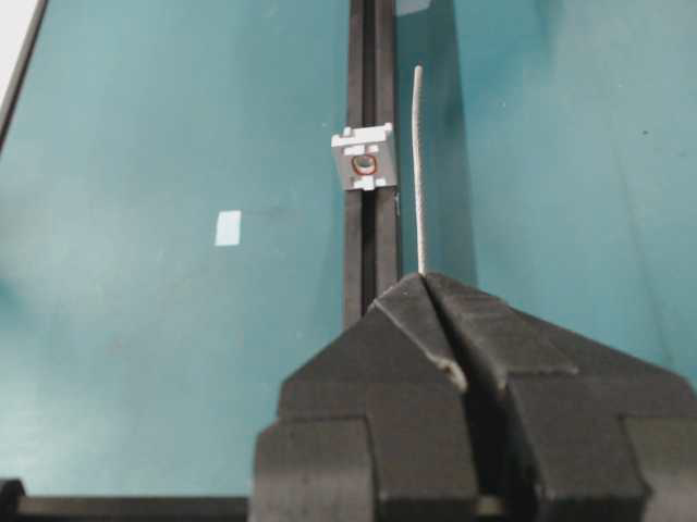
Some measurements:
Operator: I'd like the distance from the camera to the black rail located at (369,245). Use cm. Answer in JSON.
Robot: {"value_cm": 25.7}
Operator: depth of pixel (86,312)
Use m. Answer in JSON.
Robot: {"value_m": 0.305}
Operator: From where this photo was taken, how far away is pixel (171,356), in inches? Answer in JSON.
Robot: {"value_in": 11.3}
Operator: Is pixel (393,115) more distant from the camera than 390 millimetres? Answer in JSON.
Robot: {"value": false}
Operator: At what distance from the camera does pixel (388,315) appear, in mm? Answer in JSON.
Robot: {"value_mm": 121}
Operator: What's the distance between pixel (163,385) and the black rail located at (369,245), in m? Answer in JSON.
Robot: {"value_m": 0.101}
